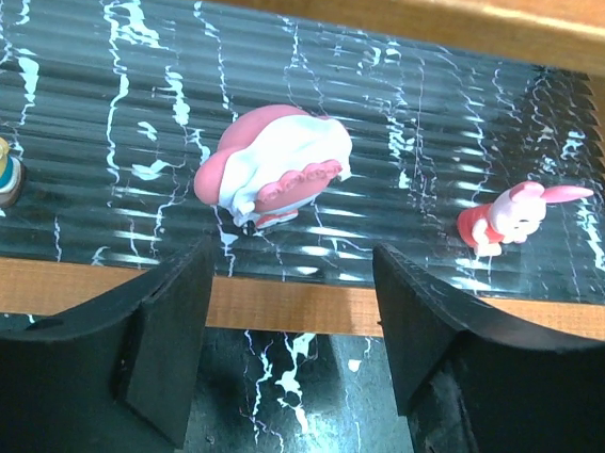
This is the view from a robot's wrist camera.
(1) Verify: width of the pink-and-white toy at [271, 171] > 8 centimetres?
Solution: No.
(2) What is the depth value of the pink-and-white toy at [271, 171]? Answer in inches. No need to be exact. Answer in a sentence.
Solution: From the viewpoint of this photo, the pink-and-white toy at [271, 171] is 5 inches away.
